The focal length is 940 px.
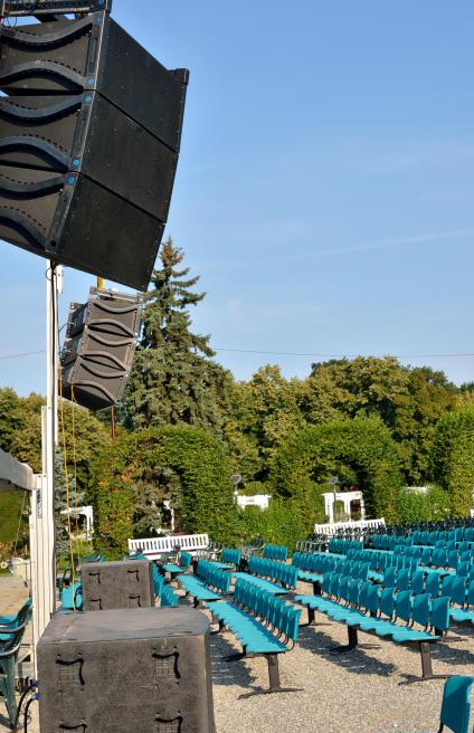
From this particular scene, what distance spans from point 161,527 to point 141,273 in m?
30.2

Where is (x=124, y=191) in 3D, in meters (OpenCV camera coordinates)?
(-0.61, -0.95, 5.09)

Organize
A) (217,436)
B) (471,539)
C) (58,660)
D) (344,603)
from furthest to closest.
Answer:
(217,436), (471,539), (344,603), (58,660)

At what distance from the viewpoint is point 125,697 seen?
368cm

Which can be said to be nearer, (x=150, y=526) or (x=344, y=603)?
(x=344, y=603)

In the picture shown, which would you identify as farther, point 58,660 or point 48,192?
point 48,192

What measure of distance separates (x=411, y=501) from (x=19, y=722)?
79.1ft

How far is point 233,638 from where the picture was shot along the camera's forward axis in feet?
43.8

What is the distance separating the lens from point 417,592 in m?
12.8

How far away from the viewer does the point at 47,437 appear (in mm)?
10752

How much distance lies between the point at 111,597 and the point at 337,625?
230 inches

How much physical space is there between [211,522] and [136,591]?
17.2m

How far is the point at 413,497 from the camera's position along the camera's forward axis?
3152 centimetres

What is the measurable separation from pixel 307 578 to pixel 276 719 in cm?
717

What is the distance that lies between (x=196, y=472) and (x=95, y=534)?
3.21 m

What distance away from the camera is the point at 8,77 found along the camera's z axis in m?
4.92

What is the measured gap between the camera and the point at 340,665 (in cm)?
1111

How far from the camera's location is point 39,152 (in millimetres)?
4775

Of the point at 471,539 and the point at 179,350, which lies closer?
the point at 471,539

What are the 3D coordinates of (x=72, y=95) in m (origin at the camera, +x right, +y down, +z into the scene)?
(-0.84, -1.38, 4.77)

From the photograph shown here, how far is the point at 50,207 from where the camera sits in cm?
474

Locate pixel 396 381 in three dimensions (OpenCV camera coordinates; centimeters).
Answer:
(1033, 98, 6129)

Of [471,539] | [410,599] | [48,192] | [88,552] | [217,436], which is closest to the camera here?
[48,192]
